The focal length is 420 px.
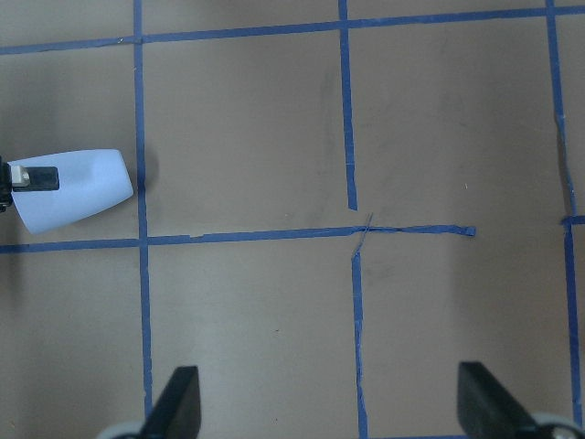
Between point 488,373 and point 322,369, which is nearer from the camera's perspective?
point 488,373

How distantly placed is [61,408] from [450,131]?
0.555 meters

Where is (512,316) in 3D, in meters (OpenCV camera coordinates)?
(0.241, 0.113, 0.474)

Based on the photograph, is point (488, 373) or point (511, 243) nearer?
point (488, 373)

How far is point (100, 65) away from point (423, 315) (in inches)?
18.85

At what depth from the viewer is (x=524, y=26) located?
1.583 feet

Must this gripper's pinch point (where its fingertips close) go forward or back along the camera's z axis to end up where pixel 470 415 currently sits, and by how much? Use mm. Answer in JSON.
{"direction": "back", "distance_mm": 24}

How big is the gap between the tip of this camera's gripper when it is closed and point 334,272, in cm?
32.6

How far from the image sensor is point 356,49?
1.608ft

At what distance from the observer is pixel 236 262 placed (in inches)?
19.25

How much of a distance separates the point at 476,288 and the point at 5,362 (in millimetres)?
557

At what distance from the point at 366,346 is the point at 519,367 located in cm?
17.2

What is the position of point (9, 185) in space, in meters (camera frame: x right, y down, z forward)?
(-0.268, -0.029, 0.391)

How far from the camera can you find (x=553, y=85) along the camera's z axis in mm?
480

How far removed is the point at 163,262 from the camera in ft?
1.615

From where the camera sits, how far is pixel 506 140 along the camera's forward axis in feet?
1.575

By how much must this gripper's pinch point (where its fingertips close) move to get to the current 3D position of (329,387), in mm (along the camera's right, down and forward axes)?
(25, 134, 321)

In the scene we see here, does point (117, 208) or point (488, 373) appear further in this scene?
point (117, 208)

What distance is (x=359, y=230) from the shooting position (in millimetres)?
484

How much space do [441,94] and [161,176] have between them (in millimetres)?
337

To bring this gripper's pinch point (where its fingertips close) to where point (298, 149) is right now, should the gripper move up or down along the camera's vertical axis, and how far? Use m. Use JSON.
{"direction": "up", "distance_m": 0.138}

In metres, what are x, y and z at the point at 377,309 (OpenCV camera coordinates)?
(0.091, 0.106, 0.481)

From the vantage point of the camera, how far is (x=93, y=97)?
0.501m

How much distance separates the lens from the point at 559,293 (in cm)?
47.3

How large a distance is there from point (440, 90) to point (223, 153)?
260 millimetres
